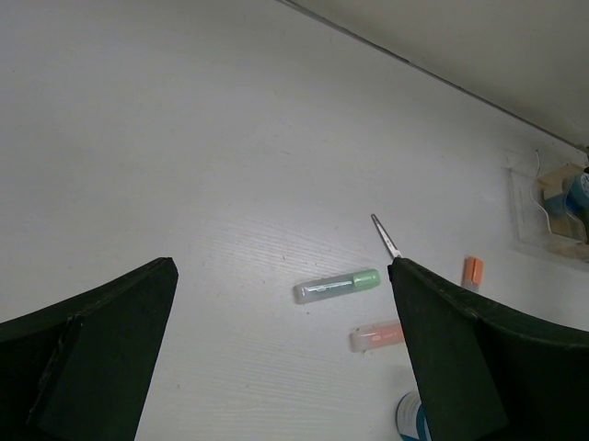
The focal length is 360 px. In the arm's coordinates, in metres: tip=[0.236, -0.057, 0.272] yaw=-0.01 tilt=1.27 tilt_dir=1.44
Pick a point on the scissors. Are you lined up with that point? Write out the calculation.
Scissors: at (389, 243)
Going straight down, the gripper lands at: (200, 323)
Gap right in the picture ≈ 0.252 m
Gap up in the picture ≈ 0.118 m
Picture right, in the arm's axes = (cos(yaw), sin(yaw)) = (cos(-0.01), sin(-0.01)) = (1.000, -0.010)
Picture up, in the arm's axes = (-sin(yaw), cos(yaw)) = (0.010, 1.000)
Move = gap right × picture right + gap up × picture up = 0.252 × (1.000, -0.010) + 0.118 × (0.010, 1.000) = (0.253, 0.115) m
New position = tip + move = (0.236, -0.057) + (0.253, 0.115) = (0.489, 0.058) m
Distance to move = √(0.253² + 0.115²) = 0.278 m
Lined up (within 0.02 m)? 0.278 ≥ 0.02, so no
